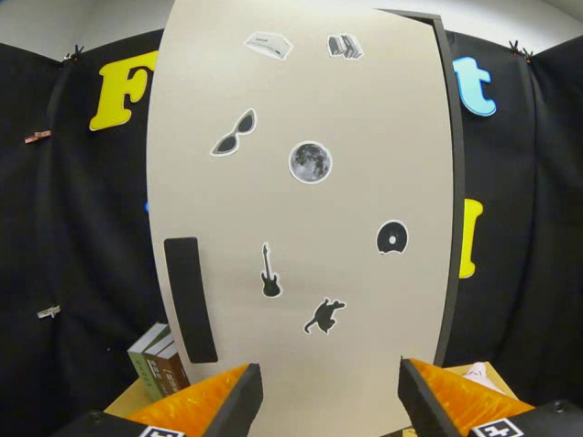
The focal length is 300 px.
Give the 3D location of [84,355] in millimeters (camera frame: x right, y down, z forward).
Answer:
(-762, 525, 773)

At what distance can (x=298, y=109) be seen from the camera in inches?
10.83

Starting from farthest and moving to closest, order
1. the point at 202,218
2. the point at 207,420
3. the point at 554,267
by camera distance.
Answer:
the point at 554,267 > the point at 202,218 > the point at 207,420

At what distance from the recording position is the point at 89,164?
839mm

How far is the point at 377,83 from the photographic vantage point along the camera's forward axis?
0.966 feet

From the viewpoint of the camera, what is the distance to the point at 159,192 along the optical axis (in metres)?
0.247

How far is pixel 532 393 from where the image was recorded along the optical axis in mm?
687

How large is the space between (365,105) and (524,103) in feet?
3.087

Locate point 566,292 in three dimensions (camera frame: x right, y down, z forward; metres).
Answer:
(0.910, 0.267, 0.659)

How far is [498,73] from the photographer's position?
2.475 ft

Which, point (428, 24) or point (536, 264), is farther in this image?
point (536, 264)

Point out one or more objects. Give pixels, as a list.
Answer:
- small paper scrap [477,373]
- dark vertical handle strip [189,299]
- tall cabinet [300,219]

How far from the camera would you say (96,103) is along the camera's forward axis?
0.826 meters

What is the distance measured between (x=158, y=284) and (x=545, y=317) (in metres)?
1.333

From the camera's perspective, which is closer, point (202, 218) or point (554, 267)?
point (202, 218)

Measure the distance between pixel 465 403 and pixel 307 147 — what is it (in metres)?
0.261

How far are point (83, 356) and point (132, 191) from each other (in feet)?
2.284

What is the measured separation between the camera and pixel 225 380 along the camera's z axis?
0.121 meters
